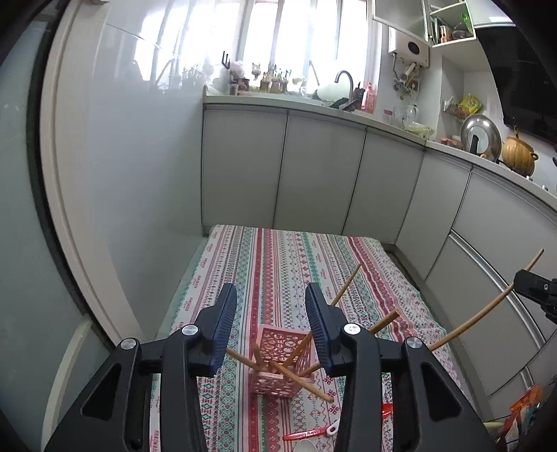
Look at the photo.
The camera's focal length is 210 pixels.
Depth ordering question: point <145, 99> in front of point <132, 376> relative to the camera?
No.

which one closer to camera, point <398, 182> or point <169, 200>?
Point <169, 200>.

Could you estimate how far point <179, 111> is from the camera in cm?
Roughly 62.3 cm.

